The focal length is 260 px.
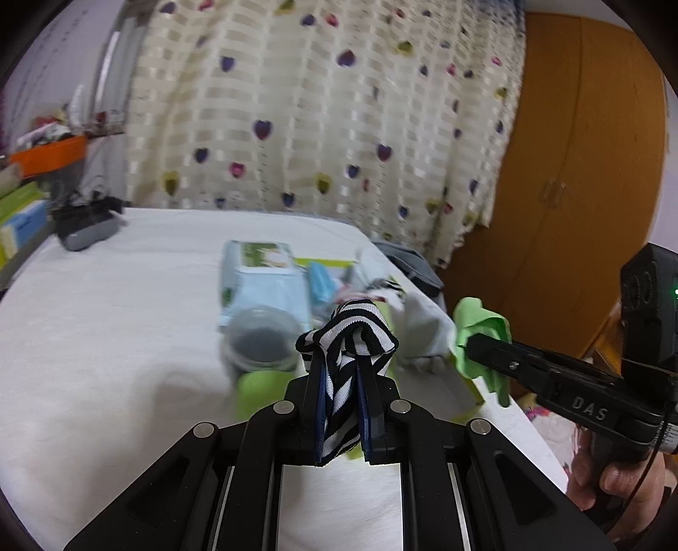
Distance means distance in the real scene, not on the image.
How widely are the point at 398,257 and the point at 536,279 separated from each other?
1.769 ft

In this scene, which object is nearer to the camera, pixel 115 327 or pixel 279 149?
pixel 115 327

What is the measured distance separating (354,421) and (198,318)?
9.71 inches

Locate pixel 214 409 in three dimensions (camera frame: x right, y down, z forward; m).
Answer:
(-0.109, 0.106, 0.192)

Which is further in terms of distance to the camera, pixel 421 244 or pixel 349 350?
pixel 421 244

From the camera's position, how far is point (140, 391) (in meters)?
0.175

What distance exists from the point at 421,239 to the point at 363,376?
3.507 ft

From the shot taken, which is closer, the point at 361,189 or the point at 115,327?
the point at 115,327

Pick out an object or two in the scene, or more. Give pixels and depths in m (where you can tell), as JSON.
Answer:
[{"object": "black-and-white striped knit sock", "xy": [348, 335]}, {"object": "clear round plastic jar", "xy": [263, 335]}, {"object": "bright green microfibre cloth", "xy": [468, 315], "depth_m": 0.162}, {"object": "pale blue wipes packet", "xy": [263, 280], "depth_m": 0.259}, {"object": "shallow lime-green-rimmed tray", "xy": [470, 392], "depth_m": 0.246}, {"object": "white padded table", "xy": [106, 339]}]

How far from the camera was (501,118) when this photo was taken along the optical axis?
721 millimetres

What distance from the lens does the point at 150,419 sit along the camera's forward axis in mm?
159

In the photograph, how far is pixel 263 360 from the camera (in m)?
0.187

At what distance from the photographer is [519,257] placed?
2.708 feet

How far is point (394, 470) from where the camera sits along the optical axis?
0.182 meters

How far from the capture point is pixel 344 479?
0.169 m

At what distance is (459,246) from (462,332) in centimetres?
105.4

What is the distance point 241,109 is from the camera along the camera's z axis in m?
0.568

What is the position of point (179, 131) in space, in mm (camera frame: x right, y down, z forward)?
(-417, -411, 500)
